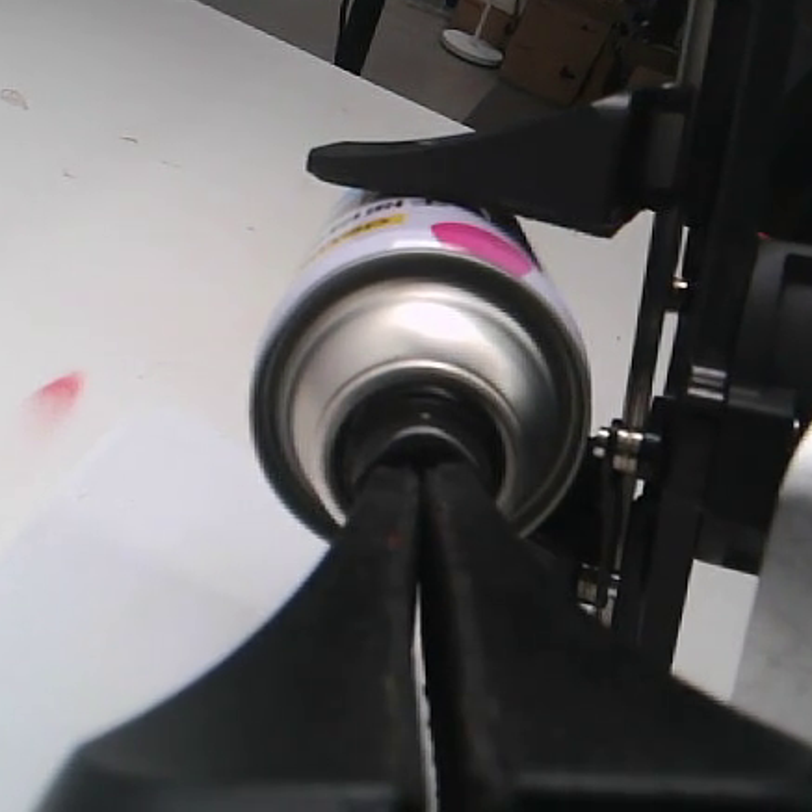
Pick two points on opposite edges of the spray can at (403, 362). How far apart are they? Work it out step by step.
Physical span ≈ 5.5 cm
Endpoints: (253, 368), (586, 355)
Span in the image = √((586 − 253)² + (368 − 355)²) = 333 px
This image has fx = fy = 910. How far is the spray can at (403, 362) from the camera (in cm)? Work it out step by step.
Depth = focal length × physical span / span in the image = 910 × 5.5 / 333 = 15.0 cm
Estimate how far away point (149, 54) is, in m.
0.66
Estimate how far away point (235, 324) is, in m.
0.45
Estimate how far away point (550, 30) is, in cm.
335.2
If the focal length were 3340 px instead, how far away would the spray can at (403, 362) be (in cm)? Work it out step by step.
Depth = focal length × physical span / span in the image = 3340 × 5.5 / 333 = 55.2 cm
